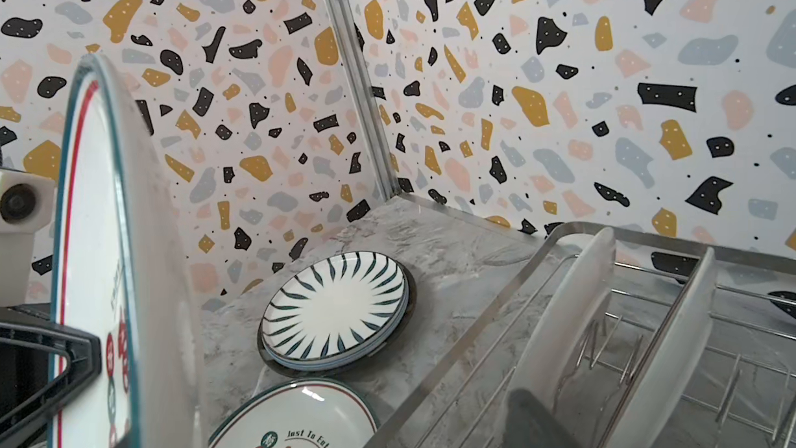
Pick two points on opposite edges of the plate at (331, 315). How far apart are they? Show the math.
Real size ≈ 20.4 cm
Edge pixels: (264, 347), (406, 276)
Size in pixels = √((406 − 264)² + (347 − 276)²) = 159 px
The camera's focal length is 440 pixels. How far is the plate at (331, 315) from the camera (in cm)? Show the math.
Distance = focal length × real size / size in pixels = 440 × 20.4 / 159 = 56.5 cm
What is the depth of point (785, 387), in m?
0.36
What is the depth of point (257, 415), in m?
0.47
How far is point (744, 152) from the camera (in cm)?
41.0
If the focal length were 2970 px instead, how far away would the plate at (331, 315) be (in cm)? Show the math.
Distance = focal length × real size / size in pixels = 2970 × 20.4 / 159 = 381.1 cm
